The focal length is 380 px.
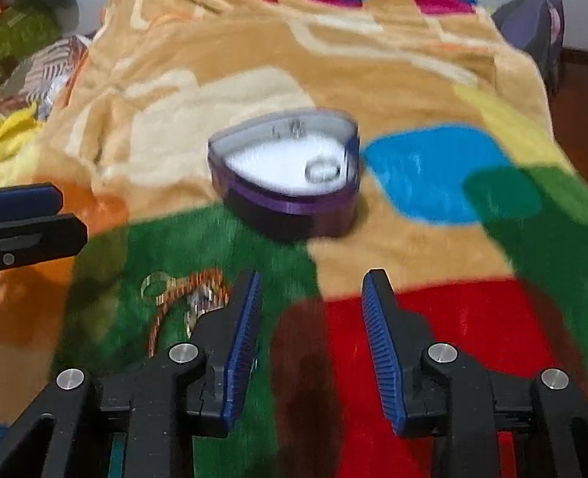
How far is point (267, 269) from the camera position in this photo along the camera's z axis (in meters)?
0.208

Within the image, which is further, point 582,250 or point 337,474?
point 582,250

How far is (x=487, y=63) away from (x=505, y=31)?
3.095 ft

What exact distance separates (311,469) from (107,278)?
15.8cm

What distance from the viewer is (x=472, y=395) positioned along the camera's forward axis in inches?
2.57

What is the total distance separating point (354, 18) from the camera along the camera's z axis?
583mm

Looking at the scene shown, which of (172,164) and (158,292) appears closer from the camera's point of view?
(158,292)

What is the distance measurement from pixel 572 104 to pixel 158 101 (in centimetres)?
146.2

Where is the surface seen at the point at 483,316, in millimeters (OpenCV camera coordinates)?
(90, 40, 165)

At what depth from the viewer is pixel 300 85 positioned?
0.331 metres

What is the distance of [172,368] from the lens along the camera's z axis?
73 mm

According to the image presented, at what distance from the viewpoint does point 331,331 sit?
0.178 meters

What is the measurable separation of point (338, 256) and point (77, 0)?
6.176ft

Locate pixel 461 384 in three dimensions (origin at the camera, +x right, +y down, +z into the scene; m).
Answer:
(0.034, 0.031, 0.069)

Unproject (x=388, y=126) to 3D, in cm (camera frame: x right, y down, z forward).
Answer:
(7.3, -8.5, 27.6)

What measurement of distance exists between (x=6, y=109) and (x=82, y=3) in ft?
2.937

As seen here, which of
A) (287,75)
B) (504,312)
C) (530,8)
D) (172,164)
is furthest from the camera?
(530,8)

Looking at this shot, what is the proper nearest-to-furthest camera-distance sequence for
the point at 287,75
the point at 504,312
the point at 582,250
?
the point at 504,312
the point at 582,250
the point at 287,75

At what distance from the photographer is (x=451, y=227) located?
20.6 centimetres

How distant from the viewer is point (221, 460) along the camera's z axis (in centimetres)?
14.3

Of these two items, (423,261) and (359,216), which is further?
(359,216)

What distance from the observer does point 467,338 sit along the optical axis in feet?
0.526

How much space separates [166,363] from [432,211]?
18.3cm
